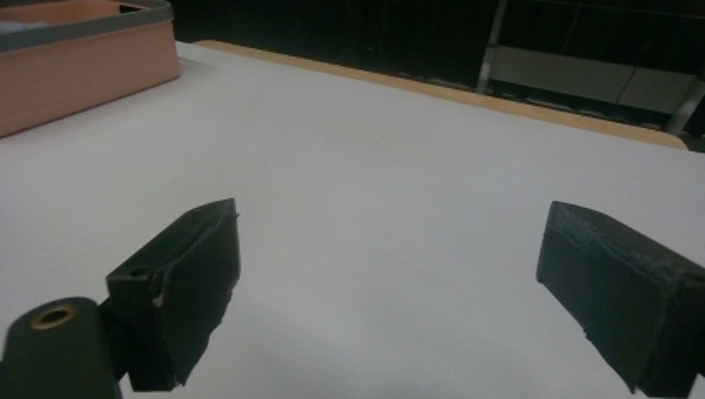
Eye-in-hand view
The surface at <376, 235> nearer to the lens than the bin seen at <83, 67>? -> yes
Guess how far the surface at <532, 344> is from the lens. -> 0.189 meters
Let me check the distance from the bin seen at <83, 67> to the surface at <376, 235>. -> 0.366 meters
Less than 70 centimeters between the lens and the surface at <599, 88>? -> no
